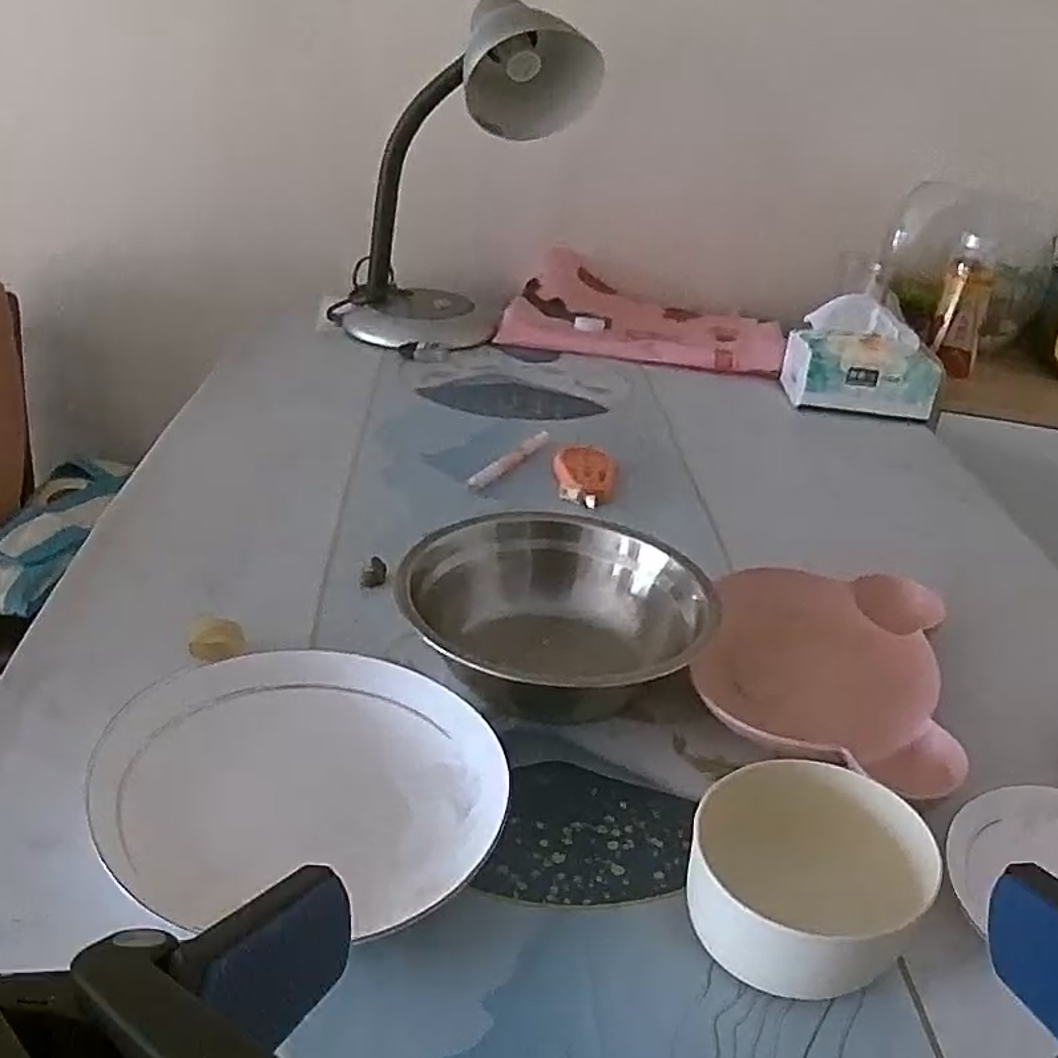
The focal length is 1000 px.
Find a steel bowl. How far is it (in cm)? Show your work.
Location: (552, 610)
Edge pixels: (406, 618), (718, 618)
Apparent size = 718 - 406 = 312 px
Real size ≈ 18.1 cm
Depth = focal length · real size / apparent size = 1000 · 18.1 / 312 = 58.0 cm
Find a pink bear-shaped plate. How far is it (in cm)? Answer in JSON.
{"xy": [818, 665], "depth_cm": 64.5}
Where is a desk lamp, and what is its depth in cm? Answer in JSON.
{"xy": [530, 71], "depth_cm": 88.2}
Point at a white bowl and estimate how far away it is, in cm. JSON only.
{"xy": [811, 868], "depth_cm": 46.5}
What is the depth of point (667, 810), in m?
0.516
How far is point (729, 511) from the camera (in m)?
0.830
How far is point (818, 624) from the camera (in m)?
0.671
